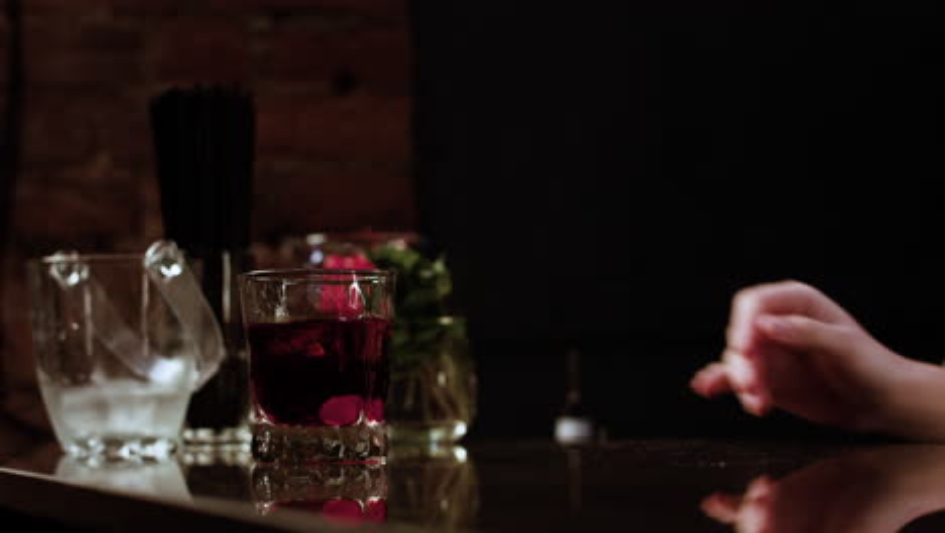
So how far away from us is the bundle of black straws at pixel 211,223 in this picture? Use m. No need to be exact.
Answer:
approx. 1.13 metres
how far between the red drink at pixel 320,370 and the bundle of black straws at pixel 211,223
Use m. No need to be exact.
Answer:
approx. 0.21 metres
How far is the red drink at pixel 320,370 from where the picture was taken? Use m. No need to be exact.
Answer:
approx. 0.95 metres
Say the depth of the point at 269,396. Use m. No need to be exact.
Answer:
approx. 0.96 metres
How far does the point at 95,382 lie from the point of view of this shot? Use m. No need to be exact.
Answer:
approx. 1.06 metres
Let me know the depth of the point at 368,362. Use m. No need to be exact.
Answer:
approx. 0.97 metres
